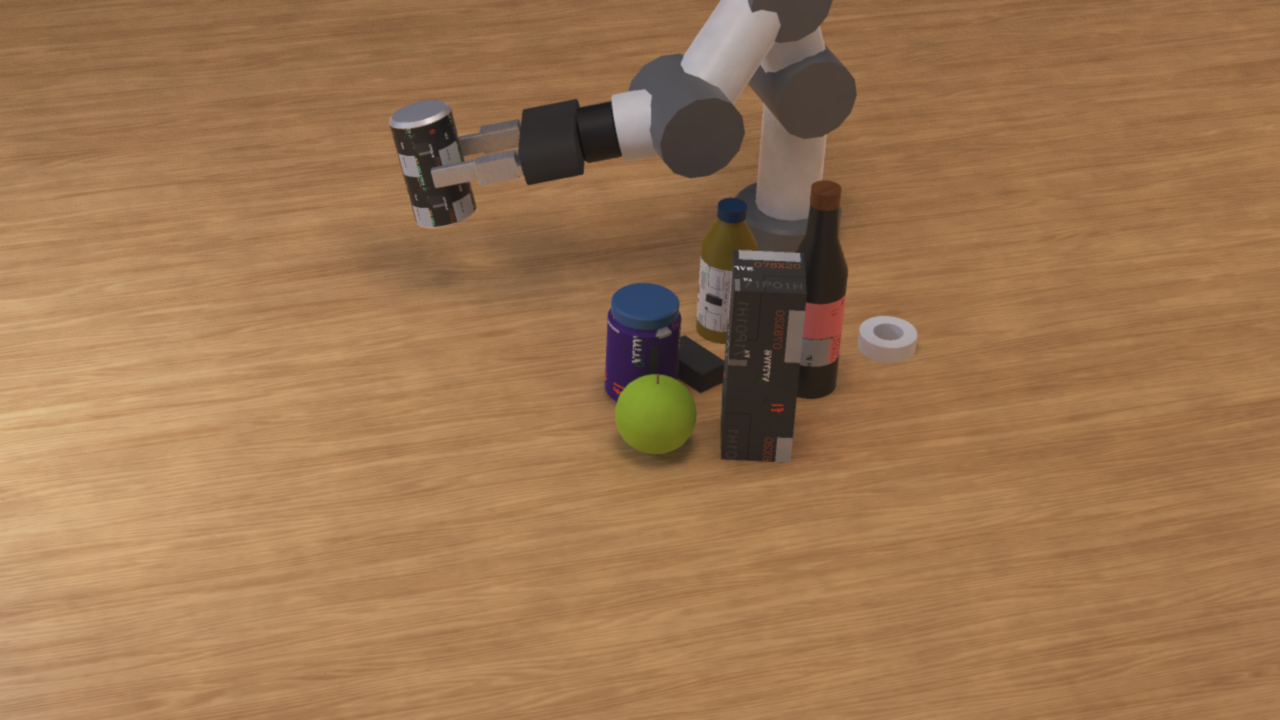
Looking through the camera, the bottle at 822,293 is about 2.49 m away.
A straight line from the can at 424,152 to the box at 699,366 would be 0.36 m long.
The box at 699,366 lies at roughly 2.56 m from the camera.
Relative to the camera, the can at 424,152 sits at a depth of 2.58 m.
